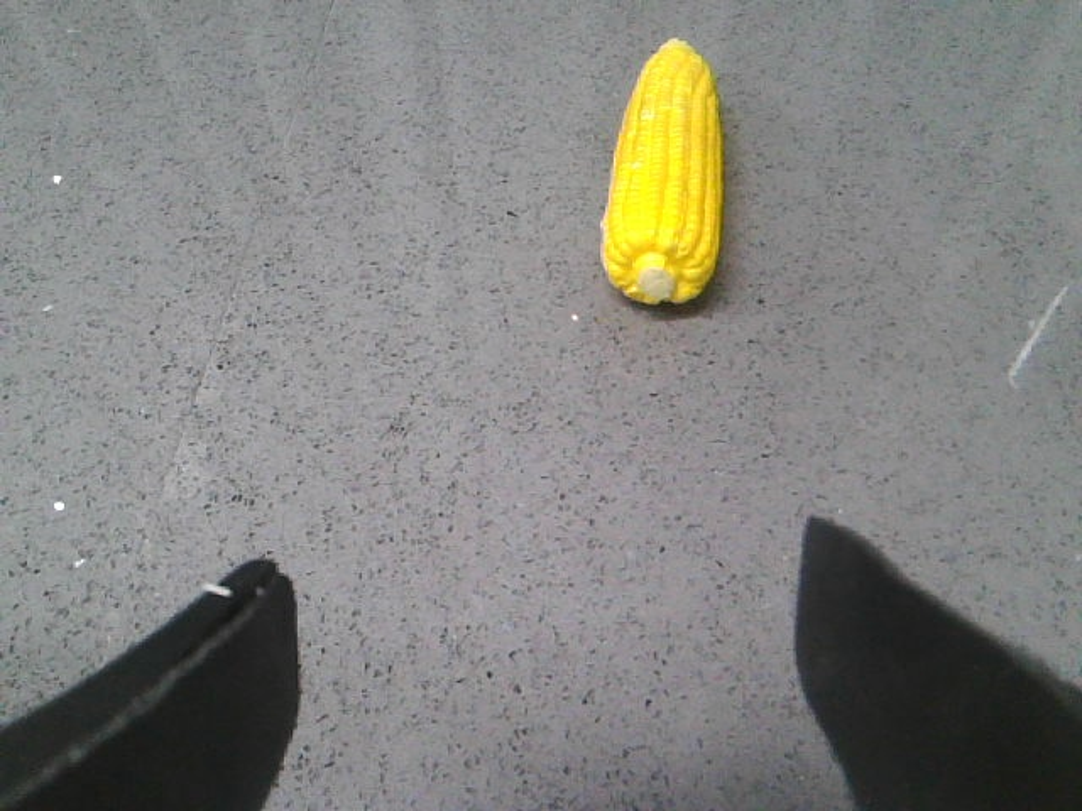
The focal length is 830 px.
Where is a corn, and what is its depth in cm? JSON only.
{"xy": [663, 215], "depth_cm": 34.0}
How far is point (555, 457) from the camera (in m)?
0.322
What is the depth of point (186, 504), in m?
0.311
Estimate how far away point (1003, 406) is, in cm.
33.5
